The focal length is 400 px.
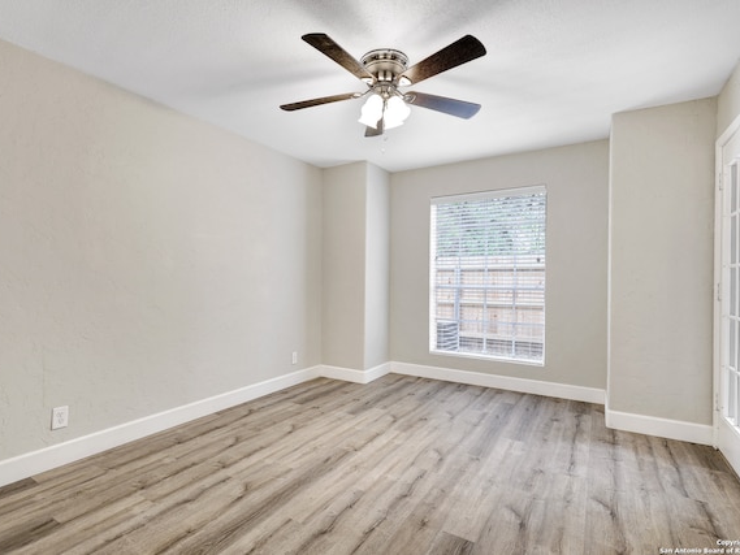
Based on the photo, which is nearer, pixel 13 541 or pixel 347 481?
pixel 13 541

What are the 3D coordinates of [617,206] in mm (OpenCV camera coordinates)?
(1977, -575, 3325)

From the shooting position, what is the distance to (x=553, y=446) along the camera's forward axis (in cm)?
298

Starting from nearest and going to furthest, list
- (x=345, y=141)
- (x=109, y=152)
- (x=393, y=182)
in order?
1. (x=109, y=152)
2. (x=345, y=141)
3. (x=393, y=182)

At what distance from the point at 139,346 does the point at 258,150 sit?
216cm

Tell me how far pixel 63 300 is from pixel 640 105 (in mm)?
4347

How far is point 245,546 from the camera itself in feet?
5.89

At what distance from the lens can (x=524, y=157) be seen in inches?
171

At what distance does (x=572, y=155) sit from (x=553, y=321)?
1.69 metres

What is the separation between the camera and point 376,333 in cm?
486

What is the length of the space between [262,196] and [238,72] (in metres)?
1.57

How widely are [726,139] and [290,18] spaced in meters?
2.95

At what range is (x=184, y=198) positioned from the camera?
328 cm

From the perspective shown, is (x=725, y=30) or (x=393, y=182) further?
(x=393, y=182)

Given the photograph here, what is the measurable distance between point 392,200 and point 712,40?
129 inches

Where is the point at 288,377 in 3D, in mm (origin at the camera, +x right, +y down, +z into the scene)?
(-900, 1092, 4383)

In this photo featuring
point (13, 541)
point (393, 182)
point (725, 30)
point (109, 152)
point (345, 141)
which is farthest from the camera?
point (393, 182)

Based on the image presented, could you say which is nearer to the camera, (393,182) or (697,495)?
(697,495)

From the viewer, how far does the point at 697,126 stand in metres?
3.09

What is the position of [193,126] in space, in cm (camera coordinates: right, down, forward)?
(-149, -127, 334)

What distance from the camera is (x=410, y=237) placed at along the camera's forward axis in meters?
5.03

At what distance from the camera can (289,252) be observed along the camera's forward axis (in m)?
4.42

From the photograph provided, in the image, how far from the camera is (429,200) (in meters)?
4.91
